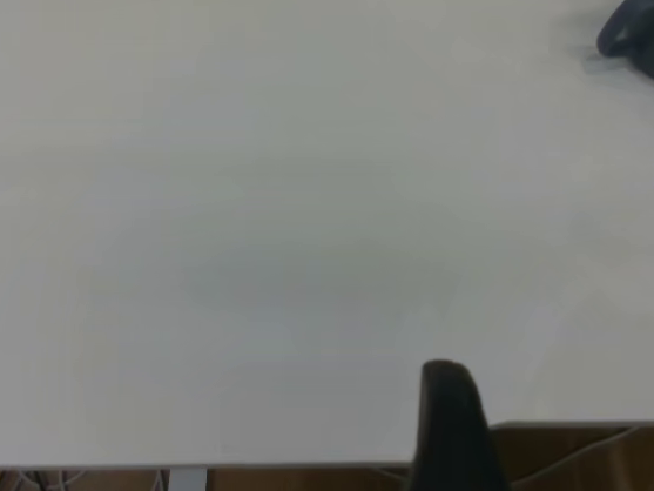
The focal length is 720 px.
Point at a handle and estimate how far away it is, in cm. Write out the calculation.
Location: (617, 39)
Endpoints: (615, 10), (642, 34)
Apparent size = √((642 - 615)² + (34 - 10)²) = 36 px
Physical size ≈ 2.9 cm
Distance = focal length · physical size / apparent size = 720 · 2.9 / 36 = 58.0 cm
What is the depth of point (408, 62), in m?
0.59
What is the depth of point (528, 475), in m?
1.37
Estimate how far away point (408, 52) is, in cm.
59.9
